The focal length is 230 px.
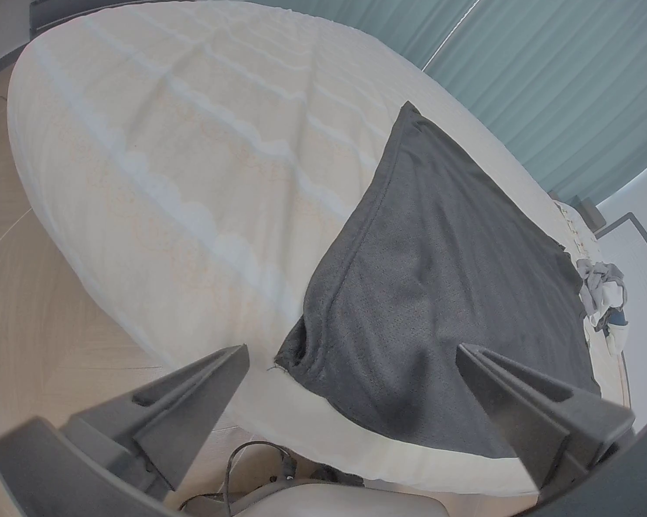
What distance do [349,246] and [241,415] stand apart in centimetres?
11.1

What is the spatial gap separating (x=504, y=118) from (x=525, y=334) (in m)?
1.64

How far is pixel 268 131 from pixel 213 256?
0.11 meters

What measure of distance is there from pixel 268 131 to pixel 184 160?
2.72 inches

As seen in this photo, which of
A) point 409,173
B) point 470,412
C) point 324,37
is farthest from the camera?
point 324,37

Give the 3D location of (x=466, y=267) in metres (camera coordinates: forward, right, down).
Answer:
(0.180, 0.127, 0.010)

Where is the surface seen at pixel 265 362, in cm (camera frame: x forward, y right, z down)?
(10.2, -2.7, 4.8)

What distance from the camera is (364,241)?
14.8cm

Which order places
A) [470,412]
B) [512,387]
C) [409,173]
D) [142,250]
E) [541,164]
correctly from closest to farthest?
[512,387] → [142,250] → [470,412] → [409,173] → [541,164]

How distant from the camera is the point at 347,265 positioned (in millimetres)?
134

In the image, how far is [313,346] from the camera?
0.11 metres

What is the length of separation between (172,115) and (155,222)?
9.1 cm

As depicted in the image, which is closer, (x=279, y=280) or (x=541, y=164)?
(x=279, y=280)

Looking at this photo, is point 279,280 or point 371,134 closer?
point 279,280

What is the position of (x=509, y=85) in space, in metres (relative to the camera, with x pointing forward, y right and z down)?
(0.885, 1.144, -1.078)

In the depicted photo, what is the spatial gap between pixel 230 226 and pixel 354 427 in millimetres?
126

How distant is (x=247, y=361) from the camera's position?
0.323 feet

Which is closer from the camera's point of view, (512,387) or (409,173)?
(512,387)

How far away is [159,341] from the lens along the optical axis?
101mm

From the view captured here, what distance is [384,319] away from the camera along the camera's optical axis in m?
0.13

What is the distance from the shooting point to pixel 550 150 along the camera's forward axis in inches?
38.91

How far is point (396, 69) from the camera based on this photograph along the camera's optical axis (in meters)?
0.53

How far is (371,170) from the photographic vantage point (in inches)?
7.65
